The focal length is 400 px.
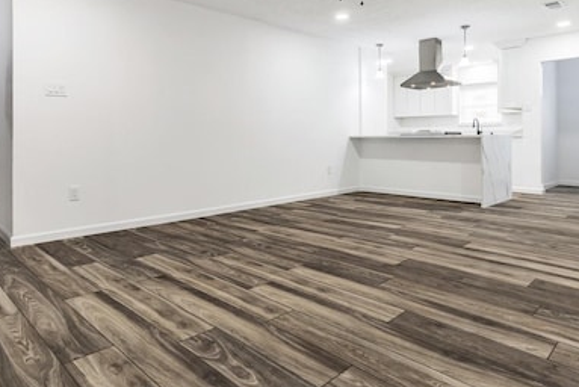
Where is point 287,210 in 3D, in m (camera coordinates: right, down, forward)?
(-0.01, 0.19, 5.13)

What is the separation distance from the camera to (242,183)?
5.19 meters

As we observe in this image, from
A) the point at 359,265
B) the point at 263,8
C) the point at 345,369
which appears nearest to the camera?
the point at 345,369

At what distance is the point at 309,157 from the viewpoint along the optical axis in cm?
602

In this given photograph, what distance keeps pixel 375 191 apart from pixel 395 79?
153 inches

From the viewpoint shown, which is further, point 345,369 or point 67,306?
point 67,306

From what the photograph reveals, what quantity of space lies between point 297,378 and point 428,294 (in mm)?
1086

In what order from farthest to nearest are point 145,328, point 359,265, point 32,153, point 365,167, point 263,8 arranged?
point 365,167, point 263,8, point 32,153, point 359,265, point 145,328

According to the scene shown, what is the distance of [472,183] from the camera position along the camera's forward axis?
5468 mm

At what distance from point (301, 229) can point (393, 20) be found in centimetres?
315

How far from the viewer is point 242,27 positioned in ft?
16.3

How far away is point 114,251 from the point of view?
3.39 m

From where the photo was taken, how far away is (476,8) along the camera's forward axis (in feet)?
15.1

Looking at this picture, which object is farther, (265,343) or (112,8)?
(112,8)

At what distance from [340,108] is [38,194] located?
14.3 ft

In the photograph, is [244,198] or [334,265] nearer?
[334,265]

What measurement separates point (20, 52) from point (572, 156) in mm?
8688

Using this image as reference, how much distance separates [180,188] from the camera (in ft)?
15.1

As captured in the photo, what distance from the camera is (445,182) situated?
18.9ft

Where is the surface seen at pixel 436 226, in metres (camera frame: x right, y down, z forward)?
(1.50, 0.31, 4.10)

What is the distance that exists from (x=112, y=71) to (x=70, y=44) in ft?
1.41

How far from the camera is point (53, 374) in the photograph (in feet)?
5.51

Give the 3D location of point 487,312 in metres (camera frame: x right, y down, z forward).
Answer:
(1.02, 0.59, 2.11)
